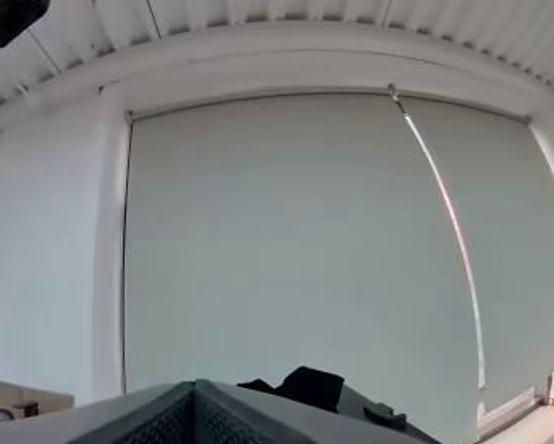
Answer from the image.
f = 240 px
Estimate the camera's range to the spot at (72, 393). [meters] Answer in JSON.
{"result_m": 0.510}
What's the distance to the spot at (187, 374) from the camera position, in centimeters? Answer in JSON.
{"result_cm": 78.9}
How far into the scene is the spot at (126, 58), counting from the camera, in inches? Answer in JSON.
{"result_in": 43.6}
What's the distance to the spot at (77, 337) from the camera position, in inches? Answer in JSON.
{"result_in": 23.6}
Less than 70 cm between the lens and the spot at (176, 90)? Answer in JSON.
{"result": false}
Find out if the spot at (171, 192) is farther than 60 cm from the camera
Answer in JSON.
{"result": true}
